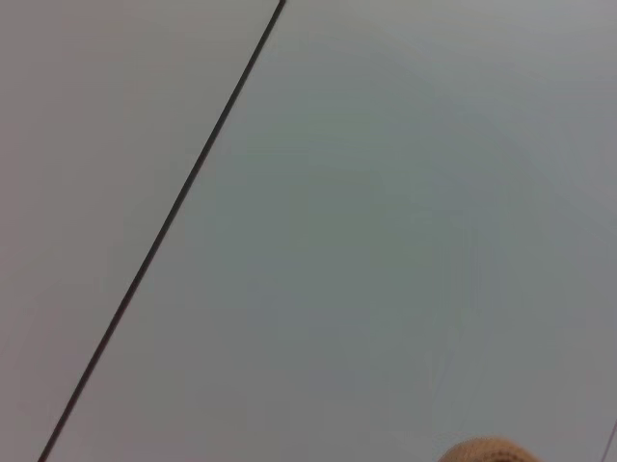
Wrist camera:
In this photo, of the spot at pixel (18, 239) and the spot at pixel (426, 76), the one closer to the camera is the spot at pixel (18, 239).
Measured from the camera, the farther of the spot at pixel (244, 414) and the spot at pixel (528, 391) is the spot at pixel (528, 391).
Depth comparison of the spot at pixel (256, 378) and the spot at pixel (516, 413): the farther is the spot at pixel (516, 413).
Seen from the camera, the spot at pixel (39, 401) lies at a depth of 297 mm.
Going straight from the spot at pixel (516, 413) to the spot at pixel (528, 391) covers 18 mm.
